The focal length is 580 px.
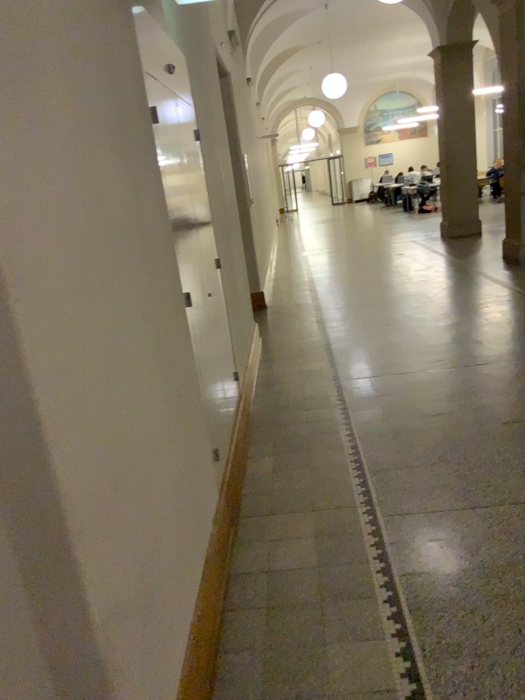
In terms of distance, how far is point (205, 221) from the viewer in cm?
277

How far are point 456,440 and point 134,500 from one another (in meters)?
2.21

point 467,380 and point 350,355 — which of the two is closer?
point 467,380

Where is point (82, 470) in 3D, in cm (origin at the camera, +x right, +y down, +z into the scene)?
(-35, 25, 114)

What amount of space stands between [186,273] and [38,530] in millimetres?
1617

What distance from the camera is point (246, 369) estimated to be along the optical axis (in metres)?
3.78

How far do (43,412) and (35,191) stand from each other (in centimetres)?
40

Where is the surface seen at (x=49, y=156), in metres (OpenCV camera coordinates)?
(-0.42, -0.37, 1.14)

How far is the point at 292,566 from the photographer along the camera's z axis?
7.61ft

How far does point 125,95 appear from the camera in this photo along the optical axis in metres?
1.86

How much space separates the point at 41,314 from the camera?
104 centimetres

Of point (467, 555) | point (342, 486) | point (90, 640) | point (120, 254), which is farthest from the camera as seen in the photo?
point (342, 486)

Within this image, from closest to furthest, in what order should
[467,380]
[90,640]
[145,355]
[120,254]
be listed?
[90,640] → [120,254] → [145,355] → [467,380]

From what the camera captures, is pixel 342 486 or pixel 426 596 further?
pixel 342 486

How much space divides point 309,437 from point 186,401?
1.43m

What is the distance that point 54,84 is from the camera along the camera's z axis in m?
1.22

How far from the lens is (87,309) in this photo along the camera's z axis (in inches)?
49.6

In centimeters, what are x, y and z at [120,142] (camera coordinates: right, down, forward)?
(-42, -60, 172)

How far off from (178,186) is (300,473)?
158 centimetres

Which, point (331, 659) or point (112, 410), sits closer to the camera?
point (112, 410)

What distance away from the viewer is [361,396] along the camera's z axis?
3916 mm

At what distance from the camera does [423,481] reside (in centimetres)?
280

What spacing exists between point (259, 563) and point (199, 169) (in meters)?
1.86
